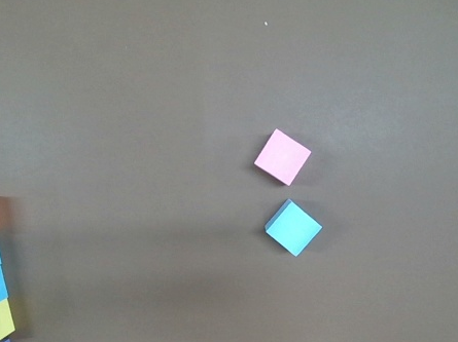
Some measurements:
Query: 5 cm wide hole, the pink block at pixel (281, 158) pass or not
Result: No.
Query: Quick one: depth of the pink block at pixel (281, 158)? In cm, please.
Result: From the look of it, the pink block at pixel (281, 158) is 58.3 cm from the camera.
